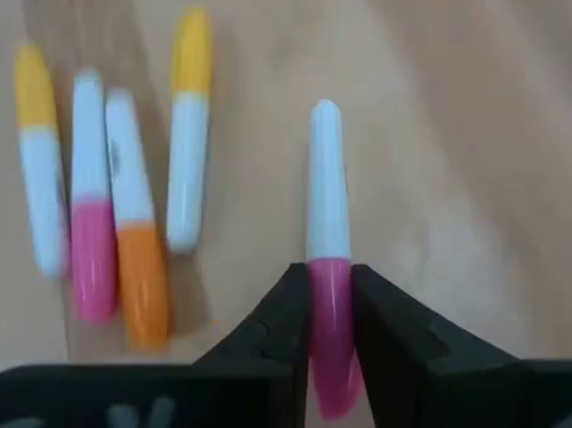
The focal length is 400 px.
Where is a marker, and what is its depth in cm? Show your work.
Position in the image: (193, 42)
Edge pixels: (171, 129), (207, 130)
Apparent size = √((207 - 171)² + (130 - 129)²) = 36 px
True size ≈ 1.2 cm
Depth = focal length × true size / apparent size = 400 × 1.2 / 36 = 13.3 cm
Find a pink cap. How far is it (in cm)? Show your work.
Position in the image: (95, 274)
Edge pixels: (91, 202), (96, 322)
Apparent size = √((96 - 91)² + (322 - 202)²) = 120 px
True size ≈ 3.7 cm
Depth = focal length × true size / apparent size = 400 × 3.7 / 120 = 12.3 cm
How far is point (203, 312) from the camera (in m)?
0.12
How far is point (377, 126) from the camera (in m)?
0.14
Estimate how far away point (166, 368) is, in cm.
3.6
